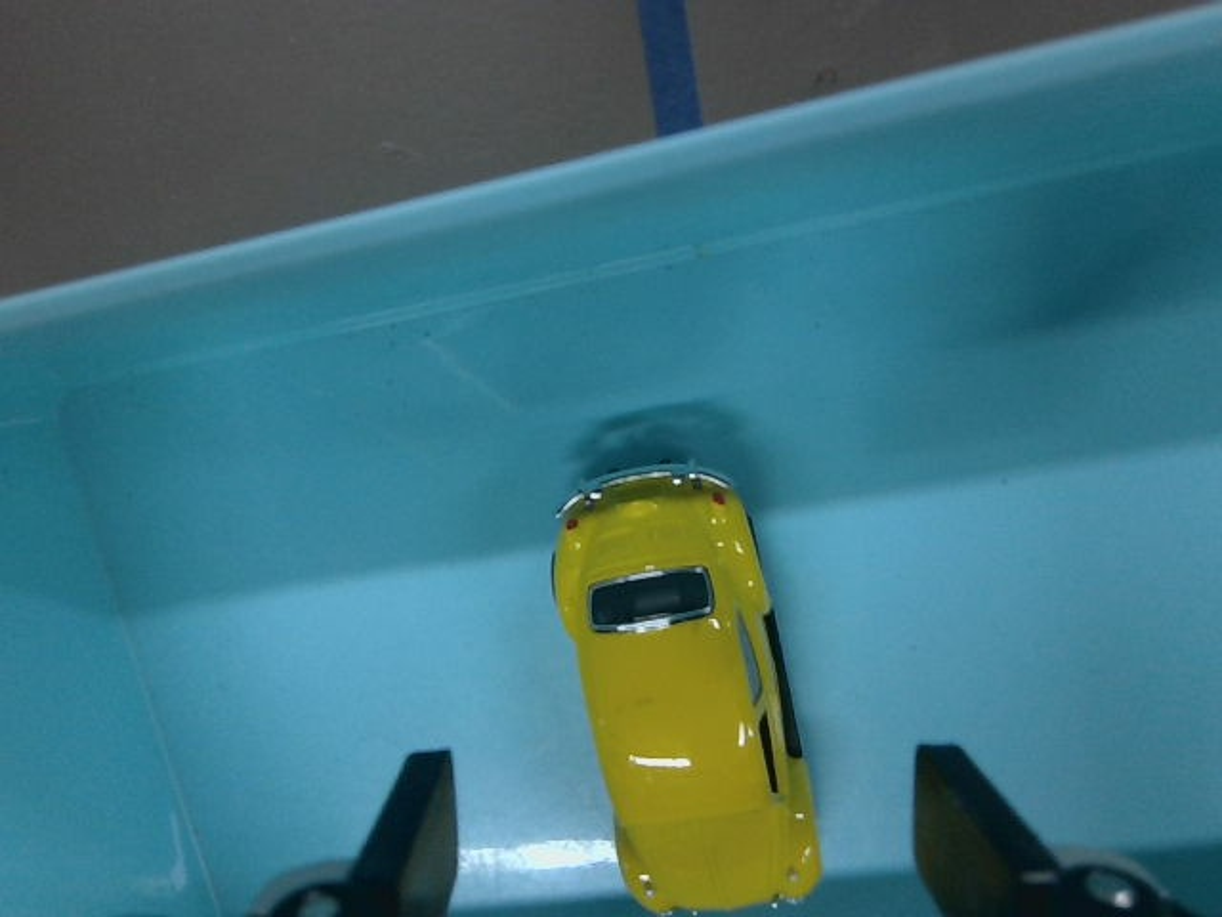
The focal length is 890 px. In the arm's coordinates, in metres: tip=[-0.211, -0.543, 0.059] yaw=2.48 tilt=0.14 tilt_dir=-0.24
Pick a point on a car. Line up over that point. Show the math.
Car: pixel (659, 591)
Where the gripper would land: (687, 716)
Gap right in the picture ≈ -0.005 m
Gap up in the picture ≈ 0.026 m
Picture right, in the arm's axes = (cos(yaw), sin(yaw)) = (cos(2.48), sin(2.48)) = (-0.789, 0.614)
Picture up, in the arm's axes = (-sin(yaw), cos(yaw)) = (-0.614, -0.789)
Move = gap right × picture right + gap up × picture up = -0.005 × (-0.789, 0.614) + 0.026 × (-0.614, -0.789) = (-0.012, -0.024) m
Target = tip + move = (-0.211, -0.543) + (-0.012, -0.024) = (-0.223, -0.567) m
Distance to move = √((-0.012)² + (-0.024)²) = 0.027 m
Already lined up (within 0.02 m)? 0.027 ≥ 0.02, so no
